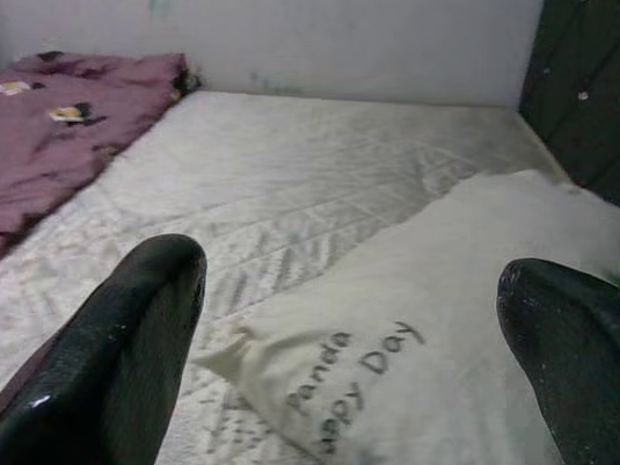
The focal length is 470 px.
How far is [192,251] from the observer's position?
9.8 centimetres

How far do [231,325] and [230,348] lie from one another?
0.16 metres

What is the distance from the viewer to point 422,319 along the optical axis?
42.8 centimetres

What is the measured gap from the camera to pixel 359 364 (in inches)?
16.15

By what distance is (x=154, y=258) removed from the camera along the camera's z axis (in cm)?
8.9

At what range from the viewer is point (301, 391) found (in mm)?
422

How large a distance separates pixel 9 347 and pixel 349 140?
33.96 inches

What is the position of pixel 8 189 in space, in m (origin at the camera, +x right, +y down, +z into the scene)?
(-0.570, -0.081, 0.923)

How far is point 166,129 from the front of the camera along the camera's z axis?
1268 millimetres

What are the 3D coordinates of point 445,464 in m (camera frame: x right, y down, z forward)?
(0.102, 0.175, 0.353)

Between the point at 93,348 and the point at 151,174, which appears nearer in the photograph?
the point at 93,348

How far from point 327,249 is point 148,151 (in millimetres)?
579

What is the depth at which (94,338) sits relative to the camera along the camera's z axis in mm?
64

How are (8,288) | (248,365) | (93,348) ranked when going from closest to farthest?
1. (93,348)
2. (248,365)
3. (8,288)

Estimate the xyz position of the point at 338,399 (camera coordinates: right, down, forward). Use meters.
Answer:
(0.025, 0.142, 0.402)

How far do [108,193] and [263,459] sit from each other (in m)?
0.67

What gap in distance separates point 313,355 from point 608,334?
379 millimetres

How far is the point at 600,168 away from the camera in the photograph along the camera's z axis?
0.90m

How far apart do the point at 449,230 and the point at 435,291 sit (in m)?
0.13

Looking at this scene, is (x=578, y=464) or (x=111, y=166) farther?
(x=111, y=166)

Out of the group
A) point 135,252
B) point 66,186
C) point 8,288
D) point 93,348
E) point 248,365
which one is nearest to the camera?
point 93,348

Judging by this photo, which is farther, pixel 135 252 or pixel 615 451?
pixel 135 252

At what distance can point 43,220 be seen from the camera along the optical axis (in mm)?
870
